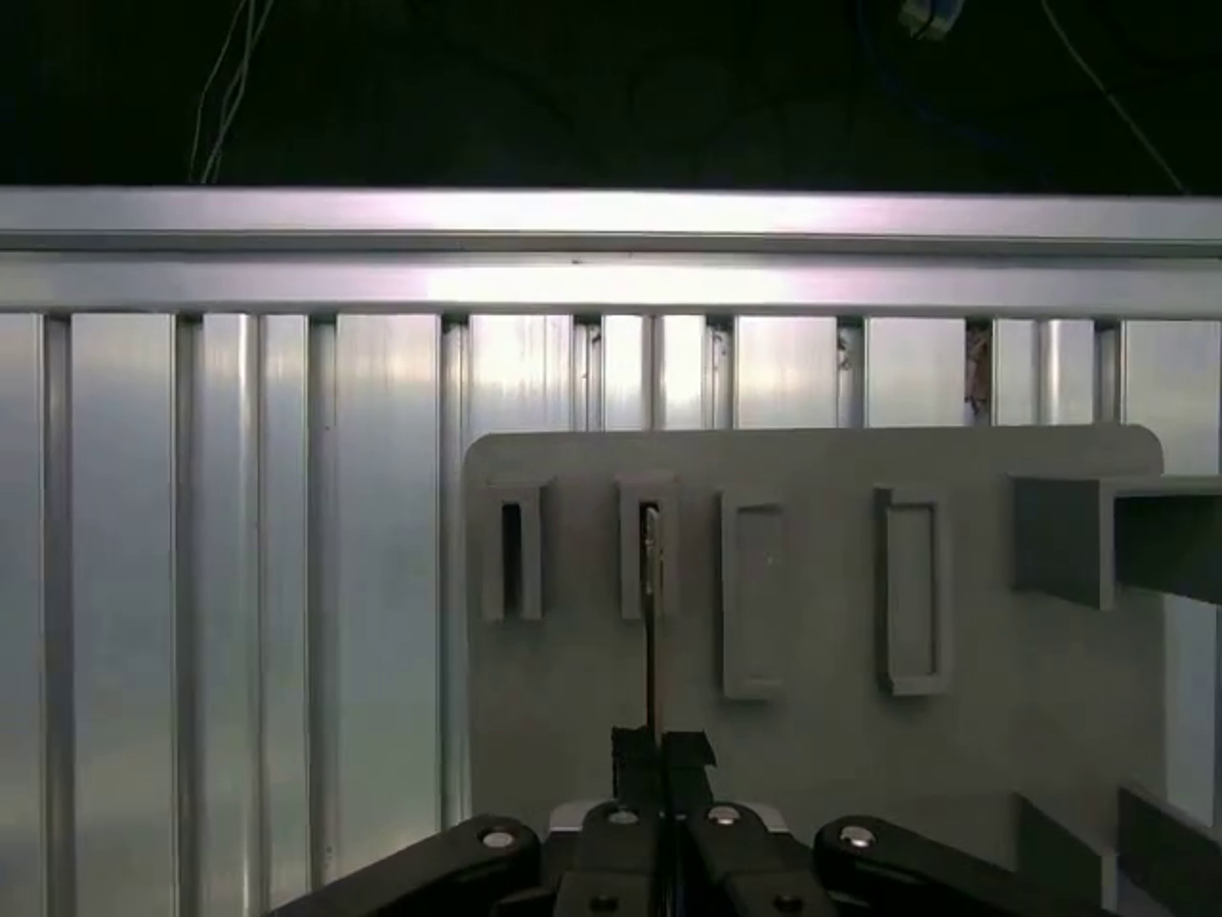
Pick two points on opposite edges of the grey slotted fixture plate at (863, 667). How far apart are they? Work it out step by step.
Actual span ~ 20.6 cm
Edge pixels: (470, 652), (1161, 643)
Span in pixels = sqrt((1161 - 470)**2 + (652 - 643)**2) = 691 px
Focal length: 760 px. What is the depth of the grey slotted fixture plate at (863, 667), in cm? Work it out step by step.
Distance = focal length * actual span / span in pixels = 760 * 20.6 / 691 = 22.7 cm
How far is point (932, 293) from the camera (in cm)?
22.9
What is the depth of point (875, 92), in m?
1.052
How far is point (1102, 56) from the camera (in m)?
1.064
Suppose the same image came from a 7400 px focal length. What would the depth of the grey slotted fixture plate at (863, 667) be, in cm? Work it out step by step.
Distance = focal length * actual span / span in pixels = 7400 * 20.6 / 691 = 220.6 cm
